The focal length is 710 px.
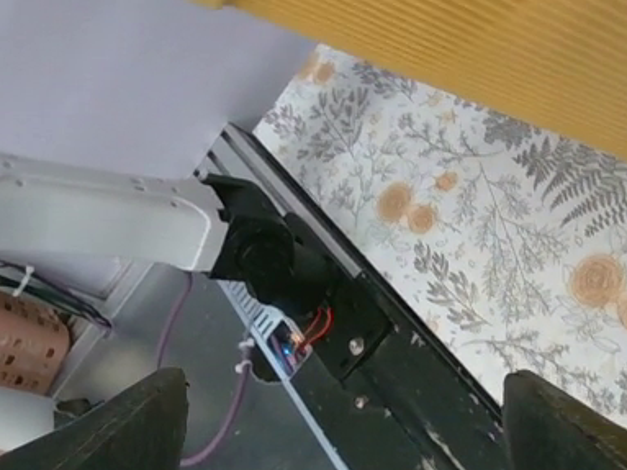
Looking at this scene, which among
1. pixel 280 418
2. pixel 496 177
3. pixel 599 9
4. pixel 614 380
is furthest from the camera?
pixel 280 418

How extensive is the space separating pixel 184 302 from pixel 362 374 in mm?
292

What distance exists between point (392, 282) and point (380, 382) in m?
0.091

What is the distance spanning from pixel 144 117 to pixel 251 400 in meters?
0.367

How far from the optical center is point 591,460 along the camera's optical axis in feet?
0.294

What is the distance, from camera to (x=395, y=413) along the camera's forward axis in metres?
0.568

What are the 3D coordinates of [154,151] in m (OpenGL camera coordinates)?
(-0.192, 0.100, -0.881)

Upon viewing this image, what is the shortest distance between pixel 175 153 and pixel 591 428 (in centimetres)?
83.4

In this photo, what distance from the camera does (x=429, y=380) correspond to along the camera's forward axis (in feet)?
1.830

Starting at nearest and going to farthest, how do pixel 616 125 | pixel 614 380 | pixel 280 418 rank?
pixel 616 125 → pixel 614 380 → pixel 280 418

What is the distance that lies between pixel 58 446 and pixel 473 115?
0.584 m

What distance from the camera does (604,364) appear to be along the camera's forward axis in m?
0.469

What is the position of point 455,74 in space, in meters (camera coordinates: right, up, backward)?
(0.060, 0.067, -0.303)

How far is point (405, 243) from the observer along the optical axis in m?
0.634

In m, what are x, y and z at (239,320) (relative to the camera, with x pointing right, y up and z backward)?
(-0.076, -0.090, -0.742)

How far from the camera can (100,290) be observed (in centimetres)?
93.6

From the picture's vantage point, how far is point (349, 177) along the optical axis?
0.717 metres

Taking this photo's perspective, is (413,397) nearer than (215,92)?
Yes

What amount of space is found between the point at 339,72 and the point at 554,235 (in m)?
0.349

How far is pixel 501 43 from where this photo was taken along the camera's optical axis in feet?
0.899

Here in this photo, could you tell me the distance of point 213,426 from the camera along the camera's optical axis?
705mm

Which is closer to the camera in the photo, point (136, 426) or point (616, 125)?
point (136, 426)

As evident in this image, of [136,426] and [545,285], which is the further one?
[545,285]
